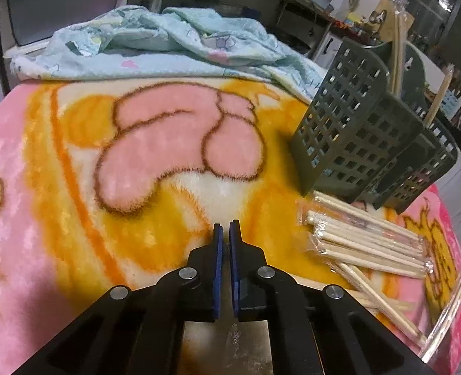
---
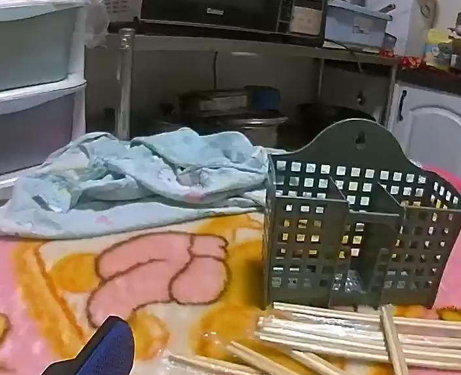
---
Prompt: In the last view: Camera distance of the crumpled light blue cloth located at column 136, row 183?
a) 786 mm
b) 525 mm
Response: b

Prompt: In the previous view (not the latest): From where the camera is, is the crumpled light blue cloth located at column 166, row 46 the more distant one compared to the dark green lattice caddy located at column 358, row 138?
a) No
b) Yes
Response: b

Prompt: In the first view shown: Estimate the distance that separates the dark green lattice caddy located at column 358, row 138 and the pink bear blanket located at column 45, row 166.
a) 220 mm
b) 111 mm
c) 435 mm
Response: a

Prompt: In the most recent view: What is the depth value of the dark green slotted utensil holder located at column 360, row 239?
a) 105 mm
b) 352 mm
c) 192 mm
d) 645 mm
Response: b

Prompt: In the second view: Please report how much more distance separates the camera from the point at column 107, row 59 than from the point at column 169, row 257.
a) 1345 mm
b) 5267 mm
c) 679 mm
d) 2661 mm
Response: c

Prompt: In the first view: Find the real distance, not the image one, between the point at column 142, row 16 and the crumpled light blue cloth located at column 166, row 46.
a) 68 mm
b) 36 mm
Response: a

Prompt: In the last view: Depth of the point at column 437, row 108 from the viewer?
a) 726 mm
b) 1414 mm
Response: b

